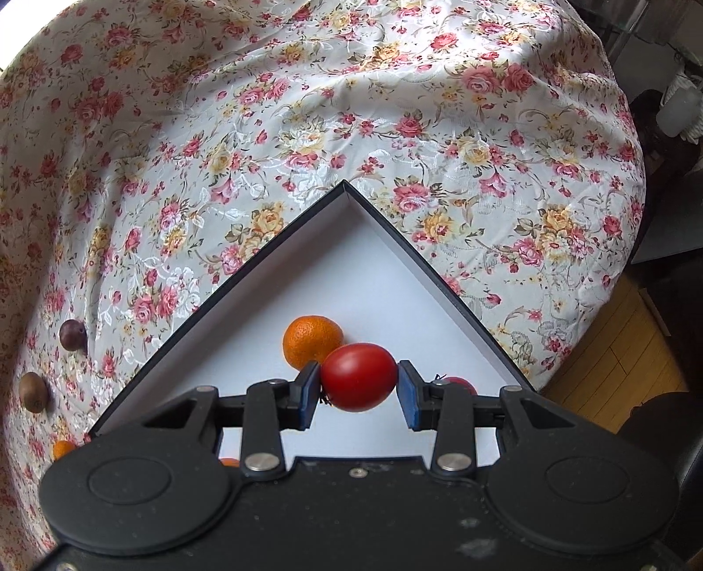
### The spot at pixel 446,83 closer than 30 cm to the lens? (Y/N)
Y

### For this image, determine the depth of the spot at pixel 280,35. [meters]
0.302

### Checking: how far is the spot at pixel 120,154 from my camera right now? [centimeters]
27.3

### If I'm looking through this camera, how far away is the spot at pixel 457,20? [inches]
9.0

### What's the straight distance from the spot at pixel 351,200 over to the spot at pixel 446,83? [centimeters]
12.8

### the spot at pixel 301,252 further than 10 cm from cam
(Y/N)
Y

